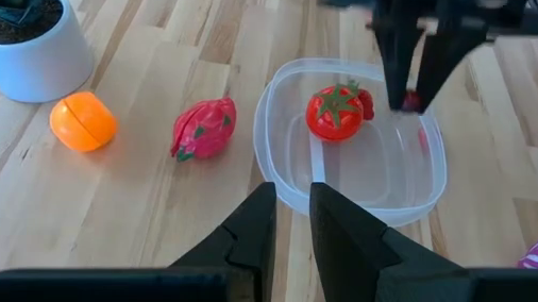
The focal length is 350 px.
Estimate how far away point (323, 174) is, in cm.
33.7
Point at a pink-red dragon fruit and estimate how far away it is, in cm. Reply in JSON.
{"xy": [203, 129], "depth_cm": 30.1}
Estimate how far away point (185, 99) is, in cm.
36.9
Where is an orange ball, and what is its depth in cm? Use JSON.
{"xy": [84, 122], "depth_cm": 29.0}
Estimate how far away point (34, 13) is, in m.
0.311
